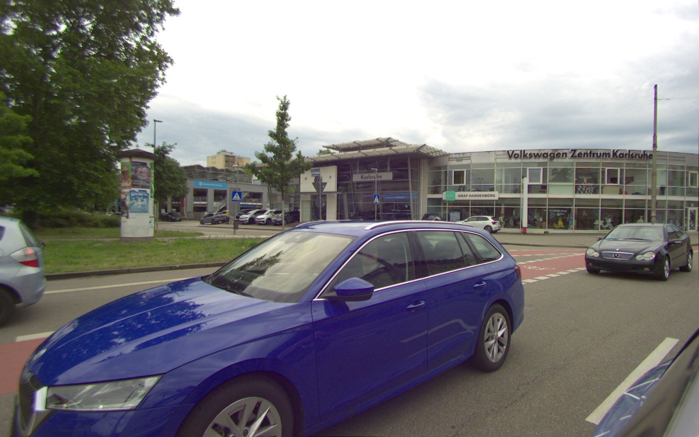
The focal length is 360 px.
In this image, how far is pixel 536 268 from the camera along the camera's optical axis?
10.8 metres

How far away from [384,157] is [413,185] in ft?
13.8

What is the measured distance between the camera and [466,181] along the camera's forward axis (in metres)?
39.1

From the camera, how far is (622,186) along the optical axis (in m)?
34.6

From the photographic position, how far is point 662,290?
24.8 feet

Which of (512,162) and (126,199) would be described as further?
(512,162)

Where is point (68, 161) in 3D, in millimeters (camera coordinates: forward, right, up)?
(25741, -19651, 3613)

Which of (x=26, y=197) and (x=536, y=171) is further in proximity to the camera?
(x=536, y=171)

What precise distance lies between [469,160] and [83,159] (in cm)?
3092

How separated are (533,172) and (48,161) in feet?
131

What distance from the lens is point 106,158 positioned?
24.8 metres

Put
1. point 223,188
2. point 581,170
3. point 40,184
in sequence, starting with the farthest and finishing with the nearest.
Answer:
point 223,188 → point 581,170 → point 40,184

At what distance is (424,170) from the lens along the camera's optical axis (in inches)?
1453

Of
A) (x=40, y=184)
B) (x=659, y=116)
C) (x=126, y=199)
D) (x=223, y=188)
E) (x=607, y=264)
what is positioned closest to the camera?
(x=607, y=264)

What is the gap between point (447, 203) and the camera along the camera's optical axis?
35.2 m

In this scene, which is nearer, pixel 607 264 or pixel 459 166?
pixel 607 264

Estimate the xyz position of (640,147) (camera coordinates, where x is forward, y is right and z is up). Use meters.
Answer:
(31.59, 25.88, 5.60)

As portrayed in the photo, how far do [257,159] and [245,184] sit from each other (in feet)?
203

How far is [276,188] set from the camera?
655 inches

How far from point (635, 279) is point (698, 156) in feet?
116

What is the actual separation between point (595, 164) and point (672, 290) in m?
30.6

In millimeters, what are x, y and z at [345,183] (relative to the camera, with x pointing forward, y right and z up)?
(42391, 89, 3498)

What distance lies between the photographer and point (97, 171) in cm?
2336
